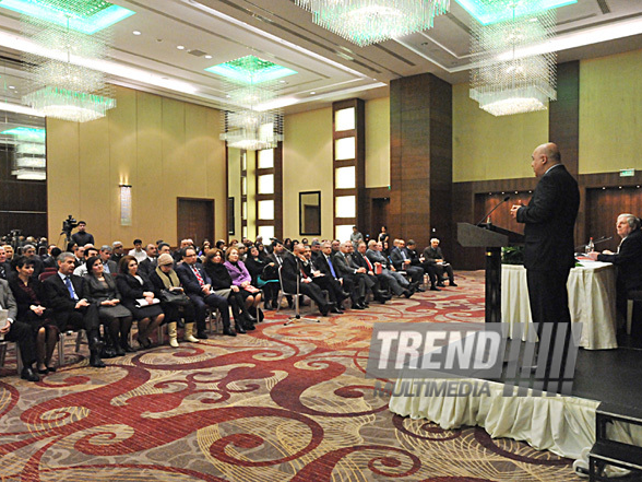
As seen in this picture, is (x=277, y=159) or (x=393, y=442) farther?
(x=277, y=159)

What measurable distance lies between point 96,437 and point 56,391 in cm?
127

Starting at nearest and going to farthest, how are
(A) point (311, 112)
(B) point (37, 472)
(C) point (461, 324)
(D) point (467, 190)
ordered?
(B) point (37, 472), (C) point (461, 324), (D) point (467, 190), (A) point (311, 112)

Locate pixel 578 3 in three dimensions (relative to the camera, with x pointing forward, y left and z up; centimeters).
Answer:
(1000, -530, 488)

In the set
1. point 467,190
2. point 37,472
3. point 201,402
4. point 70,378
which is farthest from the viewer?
point 467,190

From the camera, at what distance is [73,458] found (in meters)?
3.00

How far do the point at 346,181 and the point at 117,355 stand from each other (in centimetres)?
1206

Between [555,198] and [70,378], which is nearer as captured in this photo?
[555,198]

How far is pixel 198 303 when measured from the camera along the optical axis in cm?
624

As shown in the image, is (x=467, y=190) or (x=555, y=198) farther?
(x=467, y=190)

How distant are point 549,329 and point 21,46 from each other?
12776 mm

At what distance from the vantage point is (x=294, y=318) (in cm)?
758

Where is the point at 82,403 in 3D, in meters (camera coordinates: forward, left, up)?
(3.96, 1.92, -1.31)

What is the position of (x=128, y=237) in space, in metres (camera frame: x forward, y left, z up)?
(15.08, 5.92, 0.10)

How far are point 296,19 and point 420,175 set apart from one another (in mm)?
5887

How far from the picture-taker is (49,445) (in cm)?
319

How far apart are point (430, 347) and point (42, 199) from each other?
11.7m

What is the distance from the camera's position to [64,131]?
13479 mm

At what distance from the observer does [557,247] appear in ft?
10.4

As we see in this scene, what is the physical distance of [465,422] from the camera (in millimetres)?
3403

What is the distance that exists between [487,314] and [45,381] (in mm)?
4004

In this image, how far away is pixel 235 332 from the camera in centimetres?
651

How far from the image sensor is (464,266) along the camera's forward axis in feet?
49.2
